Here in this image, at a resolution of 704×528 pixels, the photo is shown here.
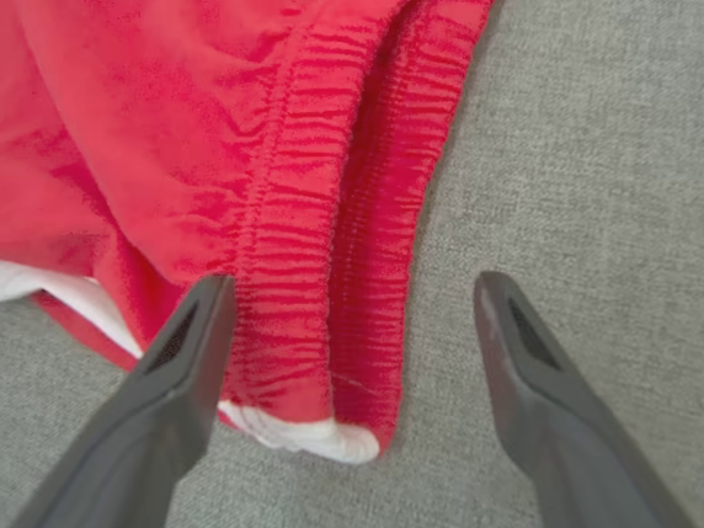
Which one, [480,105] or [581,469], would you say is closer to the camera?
[581,469]

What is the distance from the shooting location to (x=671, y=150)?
122 mm

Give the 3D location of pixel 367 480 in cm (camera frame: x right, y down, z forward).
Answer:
(0.3, 4.2, 12.1)

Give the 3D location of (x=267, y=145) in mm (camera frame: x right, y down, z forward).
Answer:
(-17, -24, 121)

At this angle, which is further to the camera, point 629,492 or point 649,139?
point 649,139

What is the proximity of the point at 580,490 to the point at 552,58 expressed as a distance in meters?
0.101

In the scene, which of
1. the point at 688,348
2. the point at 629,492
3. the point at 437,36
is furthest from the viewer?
the point at 437,36

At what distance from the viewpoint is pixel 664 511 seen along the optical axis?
6.2 cm

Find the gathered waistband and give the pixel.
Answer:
(326, 191)

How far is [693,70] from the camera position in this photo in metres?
0.125

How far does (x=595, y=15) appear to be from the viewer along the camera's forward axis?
5.29 inches

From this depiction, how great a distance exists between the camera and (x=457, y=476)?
11.5cm

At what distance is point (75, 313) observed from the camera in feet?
0.505

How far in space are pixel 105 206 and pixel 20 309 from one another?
0.046 meters

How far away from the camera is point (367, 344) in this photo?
4.99 inches

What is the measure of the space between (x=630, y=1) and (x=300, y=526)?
13.6 centimetres

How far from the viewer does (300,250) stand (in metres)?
0.116
